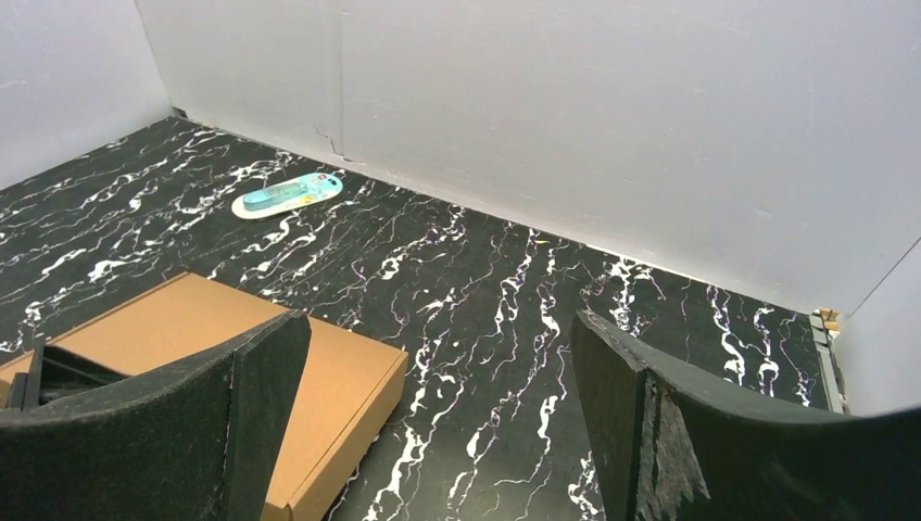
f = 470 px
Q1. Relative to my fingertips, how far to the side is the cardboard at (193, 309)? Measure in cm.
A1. 24.9 left

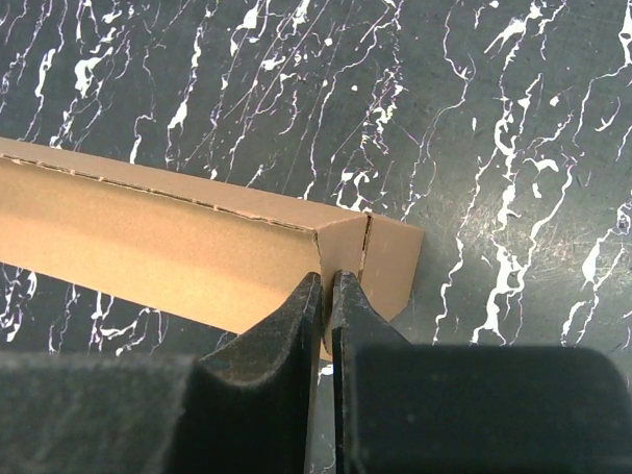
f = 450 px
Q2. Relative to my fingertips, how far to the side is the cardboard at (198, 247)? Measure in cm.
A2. 5.8 left

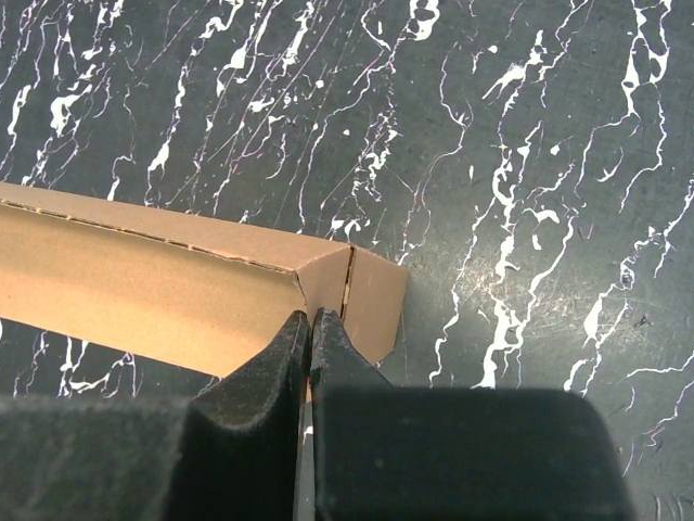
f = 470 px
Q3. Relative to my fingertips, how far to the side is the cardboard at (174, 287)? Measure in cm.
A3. 5.8 left

